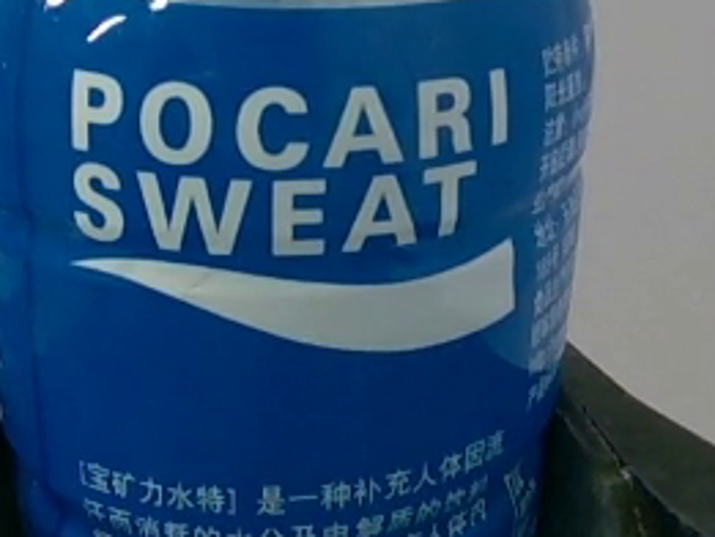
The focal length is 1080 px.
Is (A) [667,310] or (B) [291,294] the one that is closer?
(B) [291,294]

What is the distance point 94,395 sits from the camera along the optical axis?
0.09 meters

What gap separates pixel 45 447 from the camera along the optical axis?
9.8 centimetres

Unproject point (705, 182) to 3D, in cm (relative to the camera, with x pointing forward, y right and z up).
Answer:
(36.4, 11.7, 2.9)

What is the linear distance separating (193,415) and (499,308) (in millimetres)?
28

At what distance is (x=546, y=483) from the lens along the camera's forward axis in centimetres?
10.5

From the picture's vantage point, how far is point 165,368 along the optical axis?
8.9cm

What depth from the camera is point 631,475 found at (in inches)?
3.44

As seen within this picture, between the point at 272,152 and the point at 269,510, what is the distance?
0.106 ft

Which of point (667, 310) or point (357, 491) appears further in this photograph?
point (667, 310)

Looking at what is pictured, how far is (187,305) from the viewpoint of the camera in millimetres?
86

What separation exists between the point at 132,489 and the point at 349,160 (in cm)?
3.5

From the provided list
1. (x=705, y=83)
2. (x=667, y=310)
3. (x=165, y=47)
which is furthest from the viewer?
(x=667, y=310)

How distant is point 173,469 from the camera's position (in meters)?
0.09

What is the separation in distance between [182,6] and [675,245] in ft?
1.05

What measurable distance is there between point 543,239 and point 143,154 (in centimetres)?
3.8

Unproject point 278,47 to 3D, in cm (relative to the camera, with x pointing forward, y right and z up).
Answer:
(7.8, -0.6, 1.6)

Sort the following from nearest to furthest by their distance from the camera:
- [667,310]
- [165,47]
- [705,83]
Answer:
[165,47] < [705,83] < [667,310]

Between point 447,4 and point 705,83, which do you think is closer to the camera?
point 447,4

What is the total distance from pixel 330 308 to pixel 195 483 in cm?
2.0

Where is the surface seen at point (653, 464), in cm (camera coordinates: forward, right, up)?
(9.0, 2.4, -1.6)

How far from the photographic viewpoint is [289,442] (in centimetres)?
9.1

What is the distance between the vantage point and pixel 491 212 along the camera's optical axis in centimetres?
9.0
